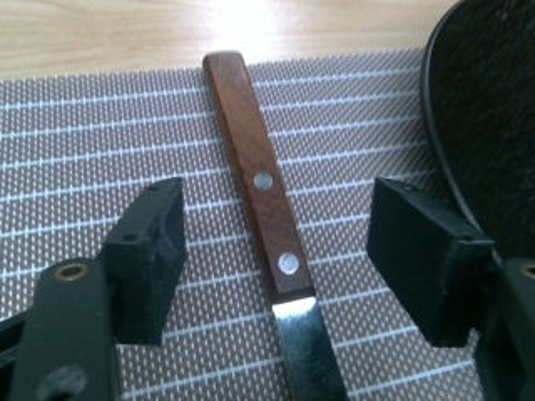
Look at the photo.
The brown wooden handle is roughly 0.6 inches across.
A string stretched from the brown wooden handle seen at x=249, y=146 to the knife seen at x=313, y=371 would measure 2.8 inches.
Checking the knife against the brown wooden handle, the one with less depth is the knife.
